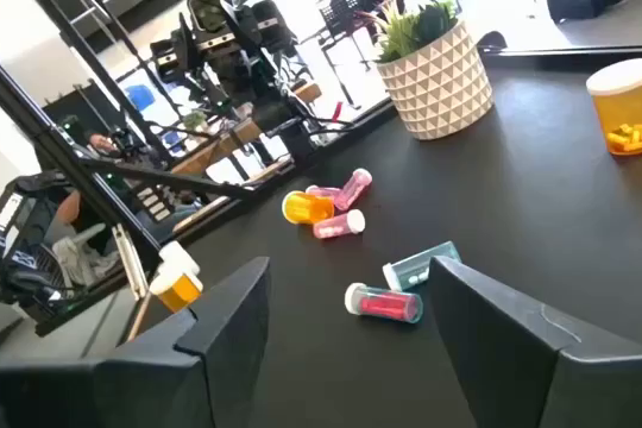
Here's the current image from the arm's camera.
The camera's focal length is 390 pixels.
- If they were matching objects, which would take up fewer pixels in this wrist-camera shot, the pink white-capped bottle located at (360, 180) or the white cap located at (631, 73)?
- the pink white-capped bottle
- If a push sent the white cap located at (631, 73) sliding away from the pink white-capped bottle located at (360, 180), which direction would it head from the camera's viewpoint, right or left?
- right
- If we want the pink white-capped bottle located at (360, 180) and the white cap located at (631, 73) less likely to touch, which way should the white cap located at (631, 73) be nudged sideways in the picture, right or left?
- right
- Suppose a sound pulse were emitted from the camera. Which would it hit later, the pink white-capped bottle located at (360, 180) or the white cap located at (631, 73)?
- the pink white-capped bottle
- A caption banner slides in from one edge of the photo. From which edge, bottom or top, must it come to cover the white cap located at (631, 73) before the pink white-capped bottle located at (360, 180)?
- top
